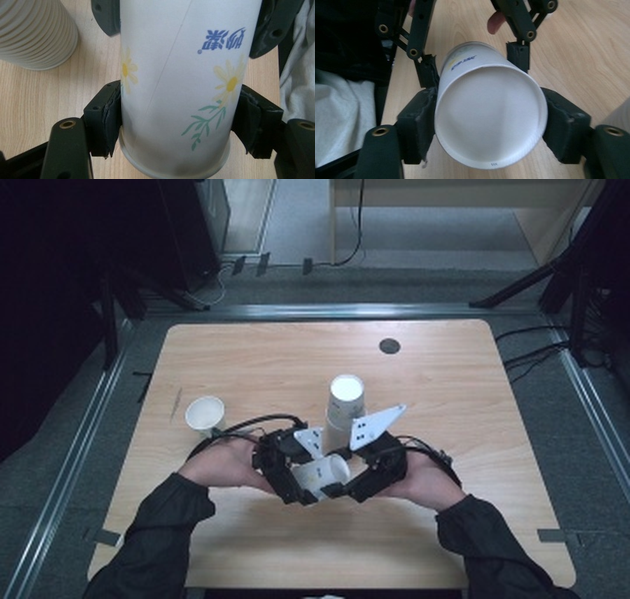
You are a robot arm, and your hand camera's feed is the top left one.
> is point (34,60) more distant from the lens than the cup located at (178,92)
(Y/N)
Y
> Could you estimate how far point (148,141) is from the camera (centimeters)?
I'd say 6.2cm.
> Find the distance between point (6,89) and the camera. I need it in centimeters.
15.5cm from the camera.
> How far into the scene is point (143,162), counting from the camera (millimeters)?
Its depth is about 67mm.
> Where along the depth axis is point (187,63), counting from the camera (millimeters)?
It's about 48mm away.
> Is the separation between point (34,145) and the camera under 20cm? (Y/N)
Y
